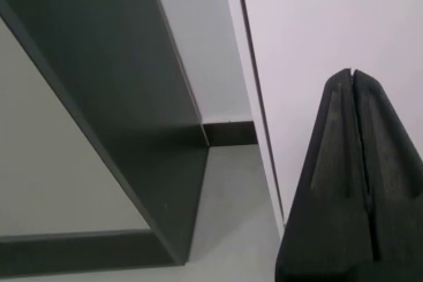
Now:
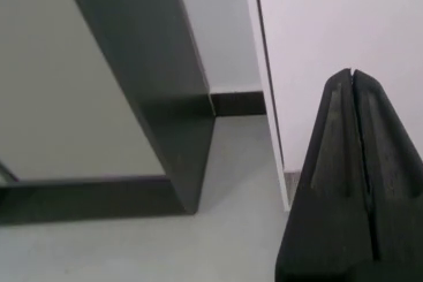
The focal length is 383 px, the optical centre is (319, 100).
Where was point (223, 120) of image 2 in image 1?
[217, 150]
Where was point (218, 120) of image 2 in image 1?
[212, 150]
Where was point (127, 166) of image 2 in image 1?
[106, 221]
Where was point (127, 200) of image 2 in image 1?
[110, 248]
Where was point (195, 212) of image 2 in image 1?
[185, 261]
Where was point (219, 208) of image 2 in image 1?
[213, 255]
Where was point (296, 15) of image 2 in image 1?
[299, 70]
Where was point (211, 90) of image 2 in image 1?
[203, 120]
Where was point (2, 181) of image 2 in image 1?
out of view
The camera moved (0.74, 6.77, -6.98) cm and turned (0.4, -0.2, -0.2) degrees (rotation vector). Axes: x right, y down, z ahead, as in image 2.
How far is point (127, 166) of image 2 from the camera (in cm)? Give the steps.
In image 1: (106, 221)
Lens distortion: small
Without the rotation = (106, 221) rotated by (-0.4, 0.2, 0.2) degrees = (107, 223)
Disparity in y = 223 − 166 = 57 px
Pixels from centre = 223 − 100 = 123 px
Depth = (focal length × move down − pixels from centre × move ahead) ÷ disparity = (383 × 6.77 − 123 × (-6.98)) ÷ 57 = (2592.91 − (-858.54)) ÷ 57 = 3451.45 ÷ 57 = 60.6 cm
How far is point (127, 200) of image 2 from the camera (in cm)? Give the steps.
In image 1: (110, 248)
Lens distortion: small
Without the rotation = (110, 248) rotated by (-0.4, 0.2, 0.2) degrees = (111, 250)
Disparity in y = 250 − 200 = 50 px
Pixels from centre = 250 − 100 = 150 px
Depth = (focal length × move down − pixels from centre × move ahead) ÷ disparity = (383 × 6.77 − 150 × (-6.98)) ÷ 50 = (2592.91 − (-1047)) ÷ 50 = 3639.91 ÷ 50 = 72.8 cm
